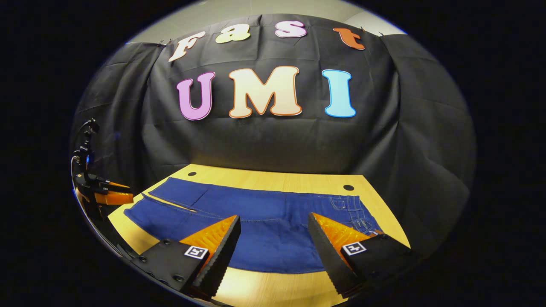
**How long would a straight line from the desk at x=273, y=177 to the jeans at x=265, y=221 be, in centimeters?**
~37.5 centimeters

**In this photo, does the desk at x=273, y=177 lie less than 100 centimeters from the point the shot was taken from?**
yes

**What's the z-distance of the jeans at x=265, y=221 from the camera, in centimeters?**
The jeans at x=265, y=221 sits about 38.5 centimeters away.

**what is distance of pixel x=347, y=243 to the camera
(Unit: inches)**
3.1 inches or so.

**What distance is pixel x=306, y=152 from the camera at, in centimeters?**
Looks like 78.6 centimeters.

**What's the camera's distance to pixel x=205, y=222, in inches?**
Estimated at 14.0 inches.

